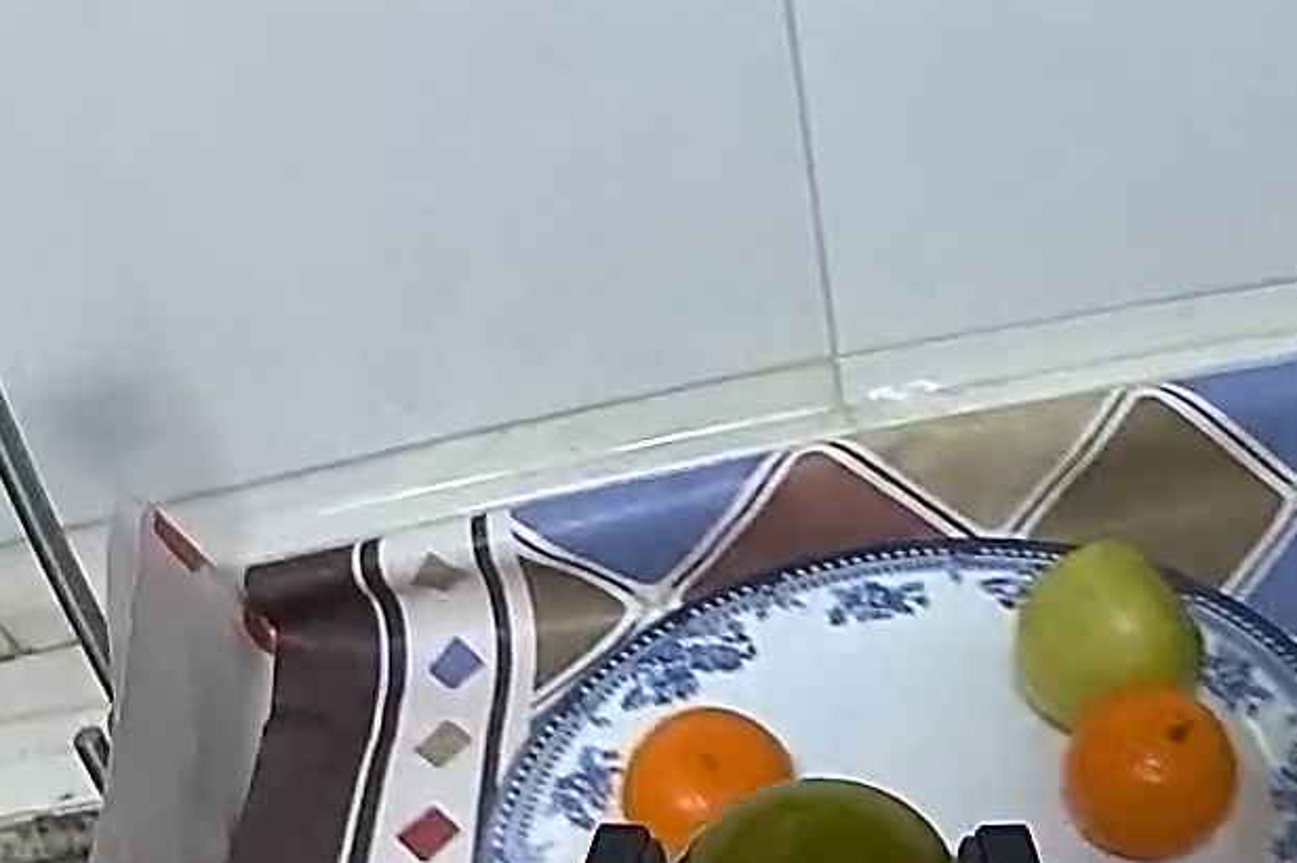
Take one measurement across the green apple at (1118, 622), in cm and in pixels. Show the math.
True span: about 4.4 cm
Endpoints: (1016, 657), (1182, 601)
Span in the image = sqrt((1182 - 1016)^2 + (657 - 601)^2) = 175 px
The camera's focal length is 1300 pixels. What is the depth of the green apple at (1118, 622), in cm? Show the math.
Depth = focal length * true span / span in the image = 1300 * 4.4 / 175 = 32.7 cm
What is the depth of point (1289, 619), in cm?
36.6
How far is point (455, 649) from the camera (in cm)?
39.9
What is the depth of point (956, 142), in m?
0.382
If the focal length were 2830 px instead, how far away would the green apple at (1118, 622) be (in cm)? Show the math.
Depth = focal length * true span / span in the image = 2830 * 4.4 / 175 = 71.2 cm
